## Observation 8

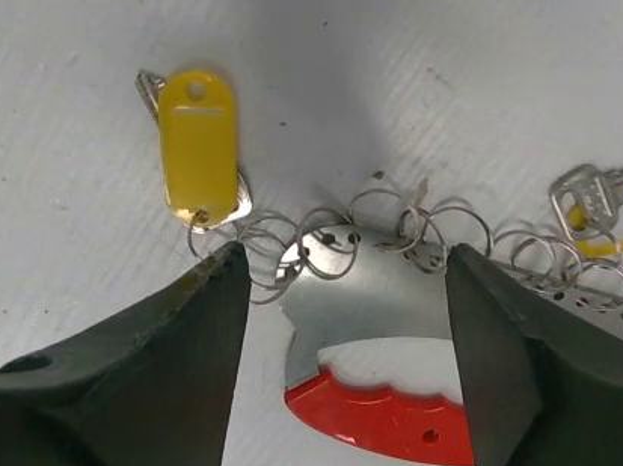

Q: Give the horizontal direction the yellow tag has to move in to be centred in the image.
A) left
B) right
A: B
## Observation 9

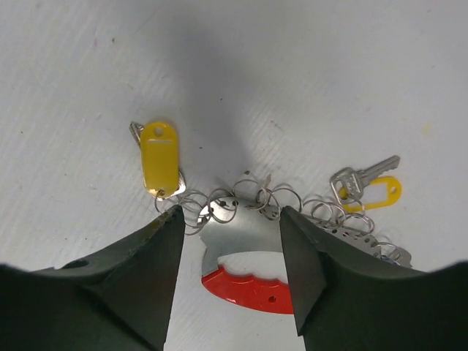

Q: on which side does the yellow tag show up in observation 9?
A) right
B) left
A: B
